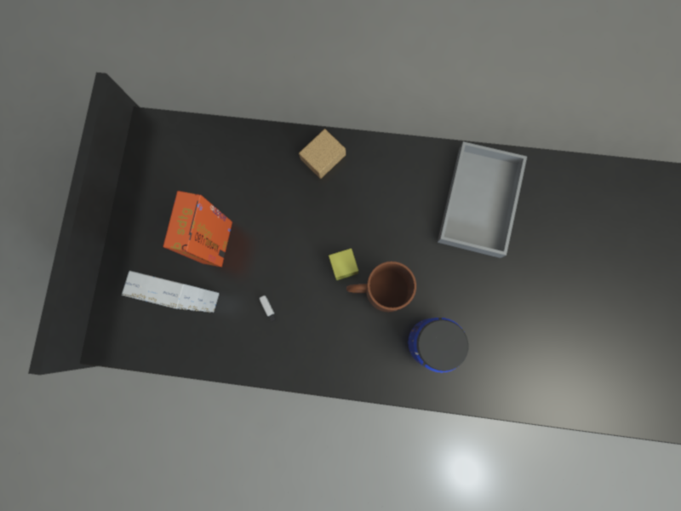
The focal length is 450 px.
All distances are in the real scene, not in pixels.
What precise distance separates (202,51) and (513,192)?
1360 millimetres

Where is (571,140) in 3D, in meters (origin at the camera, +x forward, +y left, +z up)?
(1.589, -0.818, 0.405)

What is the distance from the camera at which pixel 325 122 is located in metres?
1.630

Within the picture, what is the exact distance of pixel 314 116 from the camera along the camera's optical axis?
1635 millimetres

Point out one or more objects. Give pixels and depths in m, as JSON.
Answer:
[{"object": "box", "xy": [197, 229], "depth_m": 0.712}, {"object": "tray", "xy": [483, 200], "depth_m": 0.864}, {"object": "mug", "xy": [388, 286], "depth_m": 0.842}]

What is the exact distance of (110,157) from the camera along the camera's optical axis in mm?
863

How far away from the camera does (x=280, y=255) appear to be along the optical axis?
0.863 meters

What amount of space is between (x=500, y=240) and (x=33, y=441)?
1598mm

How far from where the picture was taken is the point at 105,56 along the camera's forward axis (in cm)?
170.1

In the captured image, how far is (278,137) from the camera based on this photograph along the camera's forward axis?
2.956ft

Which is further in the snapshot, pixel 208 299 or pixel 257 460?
pixel 257 460

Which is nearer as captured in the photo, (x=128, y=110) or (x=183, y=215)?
(x=183, y=215)

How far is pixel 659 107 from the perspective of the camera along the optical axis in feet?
5.241

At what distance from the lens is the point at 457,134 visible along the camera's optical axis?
1606mm

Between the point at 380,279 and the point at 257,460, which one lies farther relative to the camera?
the point at 257,460

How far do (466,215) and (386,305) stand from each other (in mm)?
231

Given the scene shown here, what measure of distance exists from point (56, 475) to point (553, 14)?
2366 millimetres

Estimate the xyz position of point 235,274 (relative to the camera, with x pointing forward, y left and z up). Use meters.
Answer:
(0.860, 0.201, -0.037)
